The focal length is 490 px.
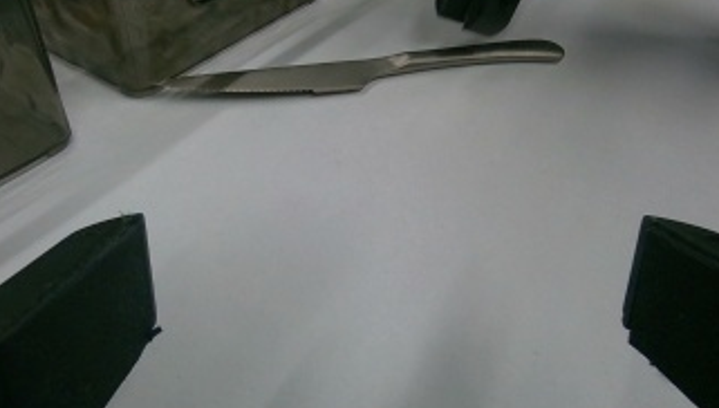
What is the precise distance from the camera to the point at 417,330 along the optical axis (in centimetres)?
15.7

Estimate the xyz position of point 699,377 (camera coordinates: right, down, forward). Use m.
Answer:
(0.052, 0.027, 0.076)

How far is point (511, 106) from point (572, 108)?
3.5 centimetres

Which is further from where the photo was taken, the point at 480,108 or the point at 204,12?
the point at 480,108

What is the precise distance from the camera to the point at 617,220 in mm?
207

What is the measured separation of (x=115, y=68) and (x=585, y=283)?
21.0 centimetres

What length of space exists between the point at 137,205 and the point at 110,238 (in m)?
0.111

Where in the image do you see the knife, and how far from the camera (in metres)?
[363,70], 0.254 metres

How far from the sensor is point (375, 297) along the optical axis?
164 mm

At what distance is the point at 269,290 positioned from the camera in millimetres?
159

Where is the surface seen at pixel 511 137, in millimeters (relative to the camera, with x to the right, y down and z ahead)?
(73, -32, 237)

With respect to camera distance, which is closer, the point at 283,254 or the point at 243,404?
the point at 243,404

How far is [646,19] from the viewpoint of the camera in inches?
14.35

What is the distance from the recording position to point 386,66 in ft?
0.847

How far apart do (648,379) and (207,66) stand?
0.225 meters

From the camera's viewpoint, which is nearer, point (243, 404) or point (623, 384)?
point (243, 404)

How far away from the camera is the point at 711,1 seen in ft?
1.339

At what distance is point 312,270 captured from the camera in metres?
0.167
